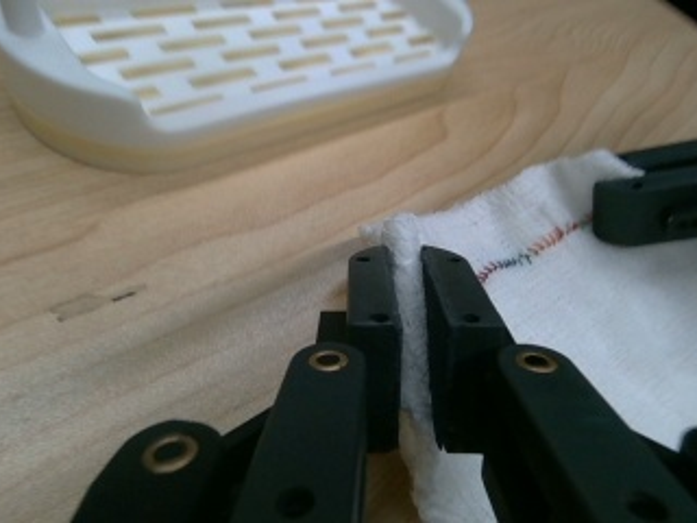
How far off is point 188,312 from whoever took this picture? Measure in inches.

Roughly 4.4 inches.

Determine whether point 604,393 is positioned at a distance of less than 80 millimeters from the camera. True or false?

False.

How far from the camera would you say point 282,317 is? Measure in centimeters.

It's about 11.9 centimeters away.

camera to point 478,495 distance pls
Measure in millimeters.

I'd estimate 85 millimeters.

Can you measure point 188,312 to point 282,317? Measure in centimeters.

They're about 2.2 centimeters apart.

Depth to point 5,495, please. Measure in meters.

0.084 meters from the camera.

